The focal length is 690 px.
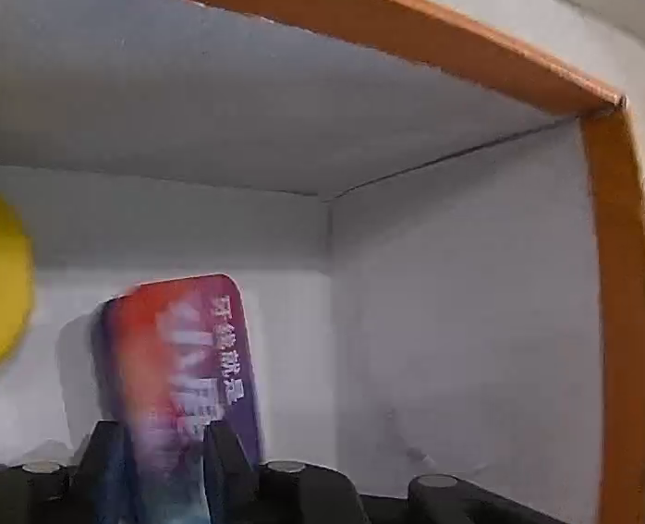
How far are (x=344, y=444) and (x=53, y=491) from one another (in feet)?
0.721

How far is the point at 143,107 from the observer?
0.647 ft

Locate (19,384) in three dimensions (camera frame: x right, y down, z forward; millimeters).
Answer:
(-99, 41, 210)

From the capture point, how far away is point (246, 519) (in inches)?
3.95

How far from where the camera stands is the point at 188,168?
0.261m

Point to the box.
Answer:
(624, 324)

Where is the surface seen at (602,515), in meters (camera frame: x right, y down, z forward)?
(0.093, 0.078, 0.198)

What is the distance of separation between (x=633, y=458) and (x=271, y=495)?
0.455 feet

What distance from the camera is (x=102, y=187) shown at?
0.824 ft

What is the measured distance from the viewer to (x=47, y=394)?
216mm

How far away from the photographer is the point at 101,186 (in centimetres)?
25.1

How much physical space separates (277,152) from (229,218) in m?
0.049

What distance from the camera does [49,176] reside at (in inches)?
9.29

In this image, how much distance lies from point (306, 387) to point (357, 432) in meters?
0.030

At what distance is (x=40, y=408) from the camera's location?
0.696 ft
